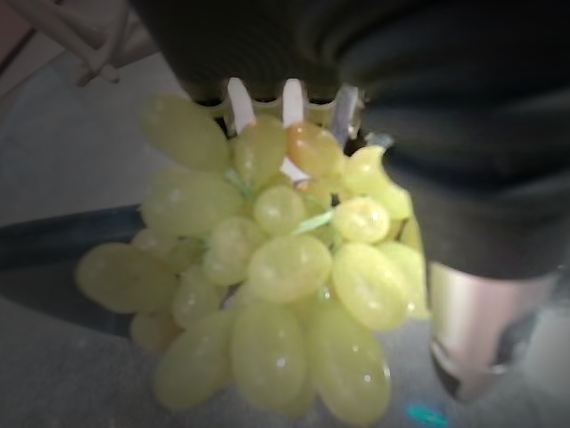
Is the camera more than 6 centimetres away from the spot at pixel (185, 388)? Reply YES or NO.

YES

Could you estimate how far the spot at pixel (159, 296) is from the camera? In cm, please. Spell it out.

Eleven centimetres

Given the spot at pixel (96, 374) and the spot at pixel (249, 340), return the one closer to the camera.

The spot at pixel (249, 340)

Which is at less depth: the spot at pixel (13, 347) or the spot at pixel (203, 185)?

The spot at pixel (203, 185)

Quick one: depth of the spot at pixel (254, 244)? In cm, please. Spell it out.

Ten centimetres

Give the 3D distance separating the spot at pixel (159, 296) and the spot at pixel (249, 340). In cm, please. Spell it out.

Four centimetres

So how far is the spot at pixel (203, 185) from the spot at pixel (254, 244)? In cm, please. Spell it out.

Three centimetres

